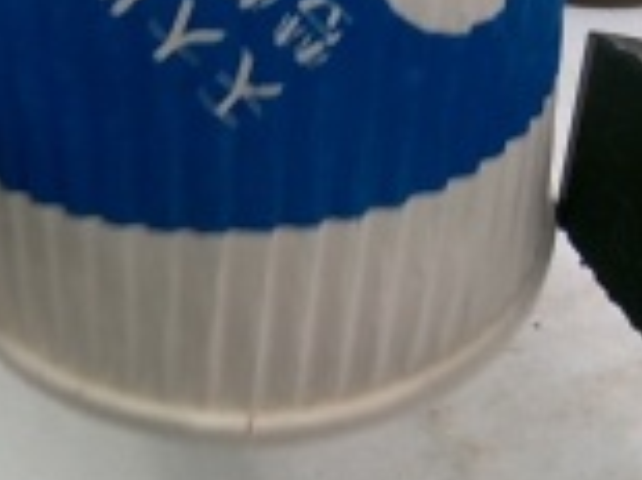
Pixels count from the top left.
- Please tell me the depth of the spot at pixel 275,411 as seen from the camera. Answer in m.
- 0.105 m
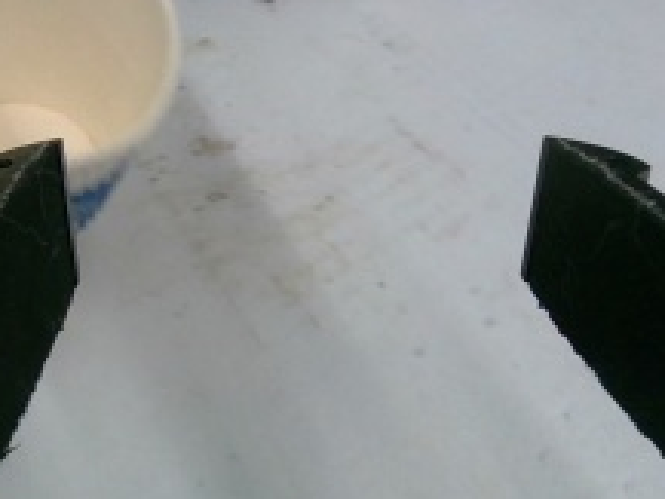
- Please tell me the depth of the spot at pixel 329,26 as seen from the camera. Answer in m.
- 0.369 m
